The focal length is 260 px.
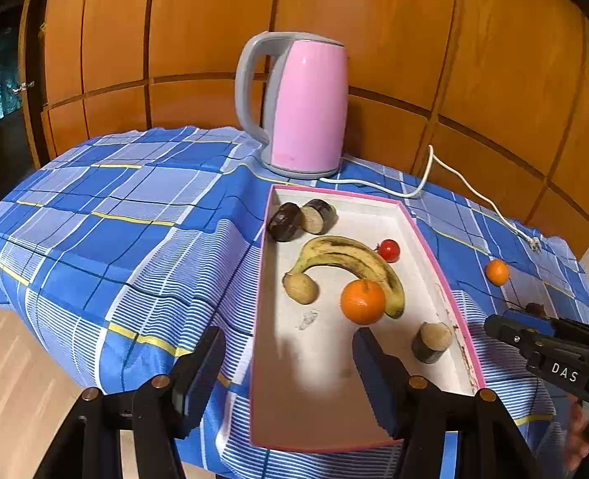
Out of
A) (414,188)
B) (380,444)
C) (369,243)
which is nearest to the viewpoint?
(380,444)

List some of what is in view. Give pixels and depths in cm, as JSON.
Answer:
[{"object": "spotted banana", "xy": [353, 259], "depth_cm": 25.1}, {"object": "red tomato", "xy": [389, 249], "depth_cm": 27.4}]

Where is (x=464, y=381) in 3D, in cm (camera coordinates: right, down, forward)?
(15.3, 12.1, 16.2)

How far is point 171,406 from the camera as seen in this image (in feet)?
0.200

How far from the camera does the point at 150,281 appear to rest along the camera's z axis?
22.1cm

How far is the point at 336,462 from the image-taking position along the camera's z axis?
12.7 cm

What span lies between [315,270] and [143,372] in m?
0.188

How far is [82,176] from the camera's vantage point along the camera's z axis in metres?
0.400

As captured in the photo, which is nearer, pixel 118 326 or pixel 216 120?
pixel 118 326

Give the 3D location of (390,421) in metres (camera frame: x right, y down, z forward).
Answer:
(0.031, 0.056, 0.061)

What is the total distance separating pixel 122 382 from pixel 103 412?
0.142m

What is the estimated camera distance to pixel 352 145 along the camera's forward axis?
55.6cm

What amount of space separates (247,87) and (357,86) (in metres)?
0.277

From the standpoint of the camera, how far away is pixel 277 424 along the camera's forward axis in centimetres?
13.9

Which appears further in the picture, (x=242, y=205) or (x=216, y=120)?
(x=216, y=120)

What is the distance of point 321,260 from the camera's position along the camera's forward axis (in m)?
0.258

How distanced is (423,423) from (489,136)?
637 mm

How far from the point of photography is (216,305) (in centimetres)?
19.2
